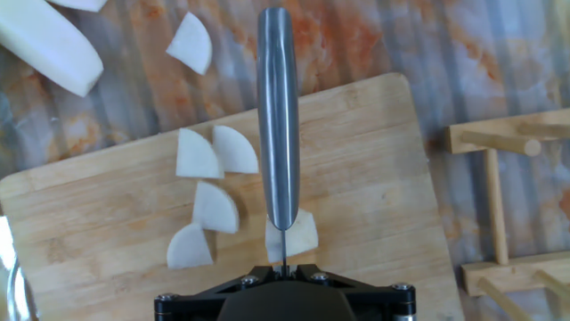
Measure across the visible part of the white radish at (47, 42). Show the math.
True size ≈ 4.5 cm
Edges: (31, 64), (65, 18)
Size in the image = √((65 − 31)² + (64 − 18)²) = 57 px
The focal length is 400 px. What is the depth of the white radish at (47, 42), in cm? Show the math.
Depth = focal length × true size / size in the image = 400 × 4.5 / 57 = 31.6 cm
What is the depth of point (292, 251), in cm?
28.9
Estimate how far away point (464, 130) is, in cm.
30.3
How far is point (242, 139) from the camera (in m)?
0.306
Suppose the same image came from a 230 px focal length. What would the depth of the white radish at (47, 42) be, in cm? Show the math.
Depth = focal length × true size / size in the image = 230 × 4.5 / 57 = 18.2 cm
